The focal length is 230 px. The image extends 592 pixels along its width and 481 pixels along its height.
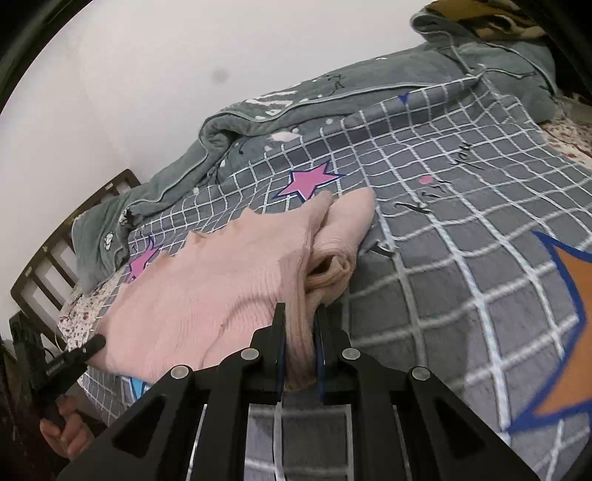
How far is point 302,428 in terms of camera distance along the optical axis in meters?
0.102

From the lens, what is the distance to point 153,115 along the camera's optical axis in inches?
30.45

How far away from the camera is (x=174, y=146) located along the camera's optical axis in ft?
2.929

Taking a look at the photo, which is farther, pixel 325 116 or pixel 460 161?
pixel 325 116

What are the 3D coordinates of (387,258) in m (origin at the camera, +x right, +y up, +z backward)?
(0.063, -0.005, -0.157)

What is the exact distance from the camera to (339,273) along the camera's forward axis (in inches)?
5.24

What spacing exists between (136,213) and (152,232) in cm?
11.6

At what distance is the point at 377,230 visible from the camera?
0.190 meters

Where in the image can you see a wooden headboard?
(56, 252)

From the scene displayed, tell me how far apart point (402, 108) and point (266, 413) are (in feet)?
1.486

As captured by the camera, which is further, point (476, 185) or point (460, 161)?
point (460, 161)

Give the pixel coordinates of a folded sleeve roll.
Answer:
[333,266]

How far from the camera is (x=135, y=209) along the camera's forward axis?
0.561 m

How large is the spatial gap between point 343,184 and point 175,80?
0.940 m

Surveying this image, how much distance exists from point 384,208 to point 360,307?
11.5 centimetres

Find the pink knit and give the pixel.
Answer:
(222, 289)

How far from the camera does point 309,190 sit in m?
0.351

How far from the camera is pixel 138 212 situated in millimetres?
564

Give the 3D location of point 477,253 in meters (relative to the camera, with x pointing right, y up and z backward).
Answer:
(0.118, -0.001, -0.119)

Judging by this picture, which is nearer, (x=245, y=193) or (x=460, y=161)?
(x=460, y=161)
